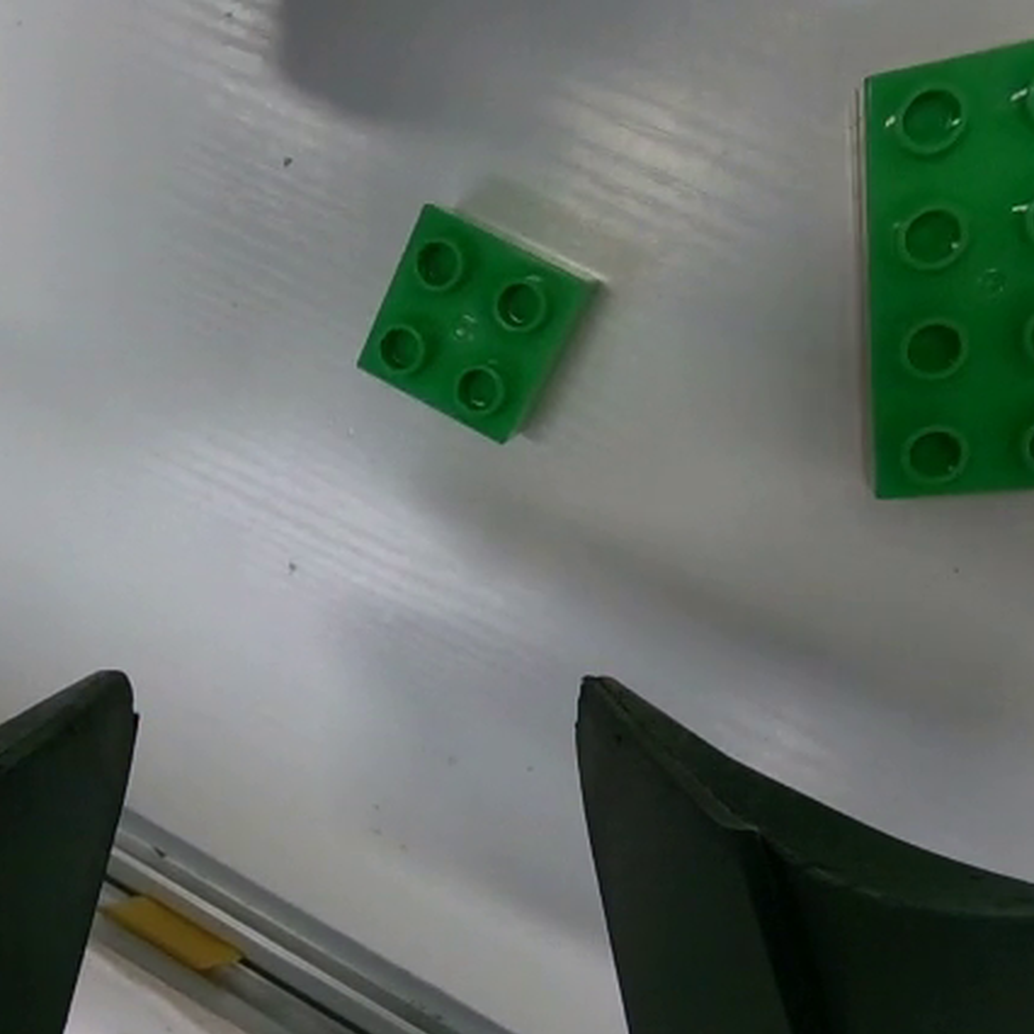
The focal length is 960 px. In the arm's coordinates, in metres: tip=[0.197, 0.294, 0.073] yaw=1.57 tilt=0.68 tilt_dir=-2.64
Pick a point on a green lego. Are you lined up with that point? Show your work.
Green lego: at (989, 146)
Going straight down, the gripper lands at: (465, 592)
Error right in the picture ≈ 0.081 m
Error up in the picture ≈ 0.081 m
Picture right, in the arm's axes = (cos(yaw), sin(yaw)) = (cos(1.57), sin(1.57)) = (0.001, 1.000)
Picture up, in the arm's axes = (-sin(yaw), cos(yaw)) = (-1.000, 0.001)
Move = error right × picture right + error up × picture up = 0.081 × (0.001, 1.000) + 0.081 × (-1.000, 0.001) = (-0.081, 0.081) m
New position = tip + move = (0.197, 0.294) + (-0.081, 0.081) = (0.116, 0.375) m
Distance to move = √((-0.081)² + 0.081²) = 0.115 m
Lined up (within 0.02 m)? 0.115 ≥ 0.02, so no
